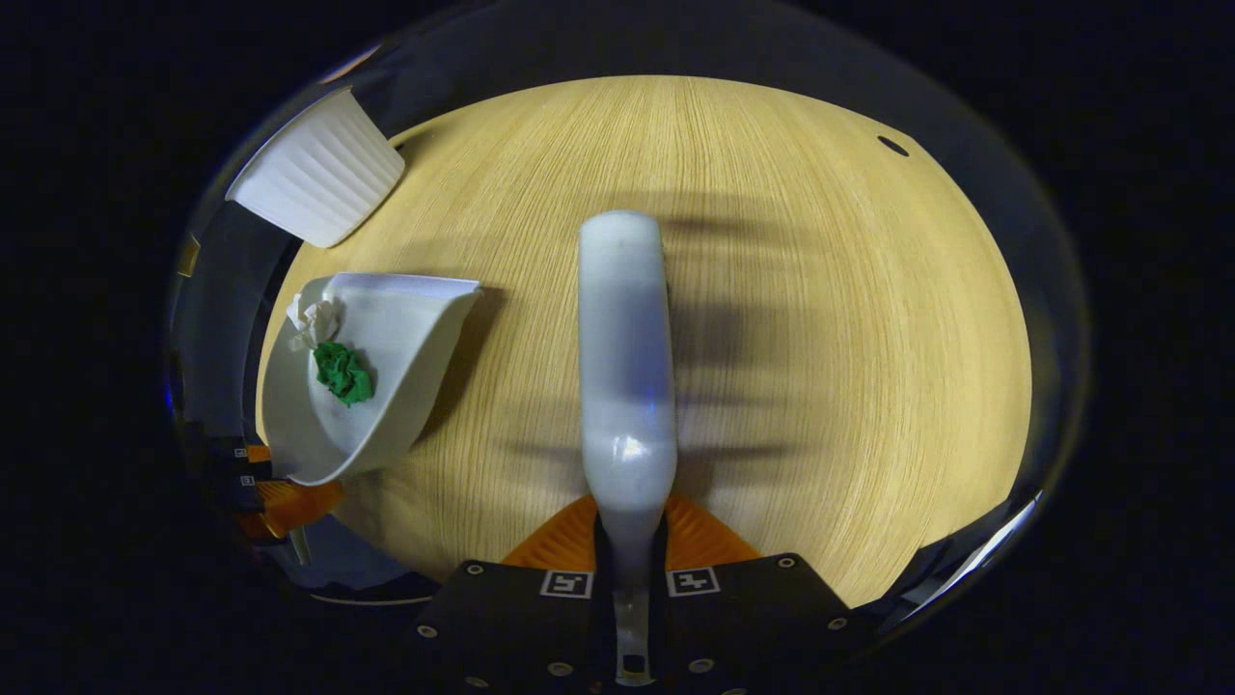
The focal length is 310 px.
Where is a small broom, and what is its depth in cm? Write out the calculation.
Location: (625, 367)
Edges: (582, 449), (677, 446)
Size in pixels = sqrt((677 - 582)**2 + (449 - 446)**2) = 95 px
Actual size ~ 3.4 cm
Depth = focal length * actual size / size in pixels = 310 * 3.4 / 95 = 11.1 cm
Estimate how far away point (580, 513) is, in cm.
11.3
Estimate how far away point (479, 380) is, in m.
0.191
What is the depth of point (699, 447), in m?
0.161
